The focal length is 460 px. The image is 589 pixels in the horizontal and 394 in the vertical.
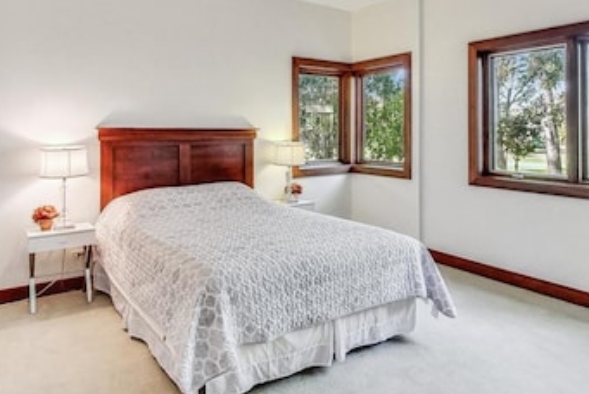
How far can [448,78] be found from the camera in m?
4.47

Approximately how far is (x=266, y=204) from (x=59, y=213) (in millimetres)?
1675

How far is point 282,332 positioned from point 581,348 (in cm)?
191

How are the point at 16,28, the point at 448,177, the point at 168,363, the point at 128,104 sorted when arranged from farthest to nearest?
1. the point at 448,177
2. the point at 128,104
3. the point at 16,28
4. the point at 168,363

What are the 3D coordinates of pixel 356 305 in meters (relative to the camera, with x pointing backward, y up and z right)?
(-2.74, -0.59, 0.34)

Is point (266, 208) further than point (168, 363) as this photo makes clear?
Yes

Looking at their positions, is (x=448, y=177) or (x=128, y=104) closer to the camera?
(x=128, y=104)

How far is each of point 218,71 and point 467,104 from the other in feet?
7.87

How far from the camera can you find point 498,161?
4355mm

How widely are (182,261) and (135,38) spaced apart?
7.69 ft

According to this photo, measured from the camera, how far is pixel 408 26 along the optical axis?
4.75 metres

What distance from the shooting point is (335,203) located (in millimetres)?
5548

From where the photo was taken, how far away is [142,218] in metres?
3.36

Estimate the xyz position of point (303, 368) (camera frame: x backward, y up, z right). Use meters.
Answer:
(-2.68, -0.92, 0.03)

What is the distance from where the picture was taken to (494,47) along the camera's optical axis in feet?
13.2

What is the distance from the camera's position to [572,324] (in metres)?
3.42

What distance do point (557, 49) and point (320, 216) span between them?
2.39 metres

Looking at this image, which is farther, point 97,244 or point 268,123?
point 268,123

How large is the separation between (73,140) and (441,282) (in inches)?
117

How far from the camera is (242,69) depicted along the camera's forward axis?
4560 millimetres

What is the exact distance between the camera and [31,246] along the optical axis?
3.20 m

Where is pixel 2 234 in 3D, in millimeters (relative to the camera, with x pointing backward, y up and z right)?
(-3427, -272, -2236)

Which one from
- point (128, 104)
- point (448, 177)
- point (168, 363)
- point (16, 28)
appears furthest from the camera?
point (448, 177)
